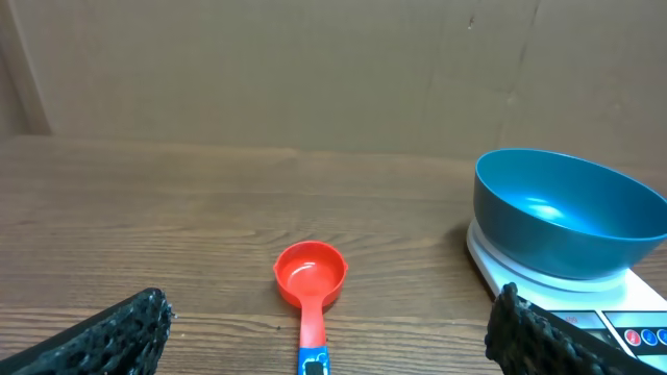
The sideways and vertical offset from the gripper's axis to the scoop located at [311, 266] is 2.3 cm left and 14.1 cm down.
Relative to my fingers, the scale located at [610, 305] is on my right.
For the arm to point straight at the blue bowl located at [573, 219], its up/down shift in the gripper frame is 12.6 cm down.
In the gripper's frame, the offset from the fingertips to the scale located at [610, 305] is 24.6 cm right, 15.3 cm down and 15.2 cm forward.
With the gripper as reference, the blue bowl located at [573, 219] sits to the right.
